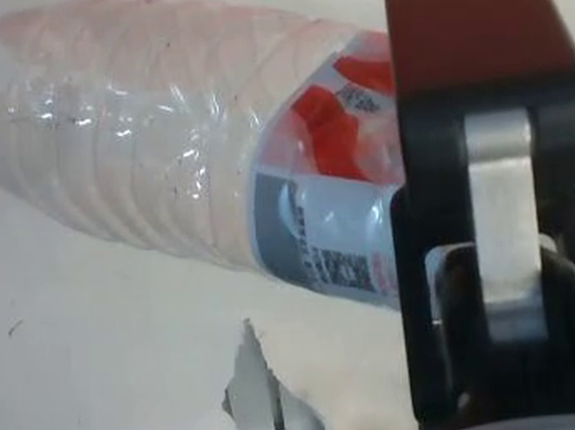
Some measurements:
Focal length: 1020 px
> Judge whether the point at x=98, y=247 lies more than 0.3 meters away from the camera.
yes
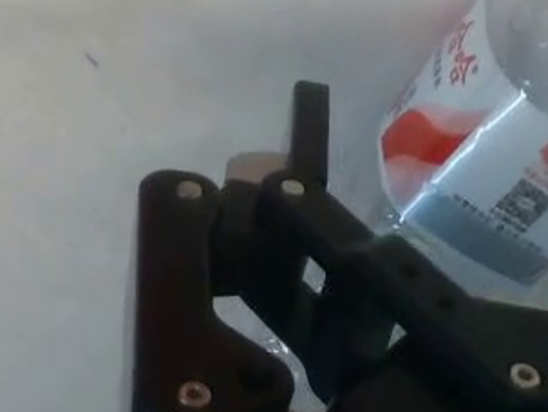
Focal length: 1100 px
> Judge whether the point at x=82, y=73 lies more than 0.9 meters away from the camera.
no
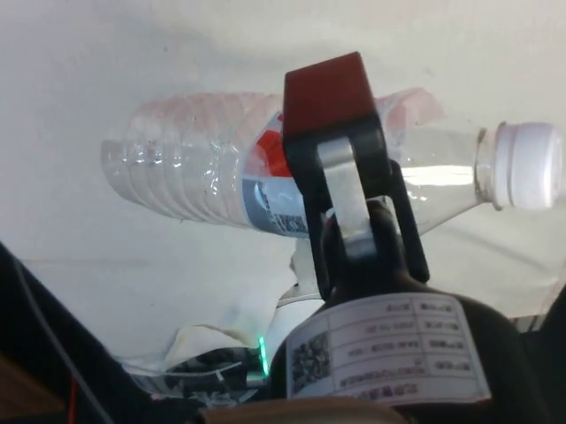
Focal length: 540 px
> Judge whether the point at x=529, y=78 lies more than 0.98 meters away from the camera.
no
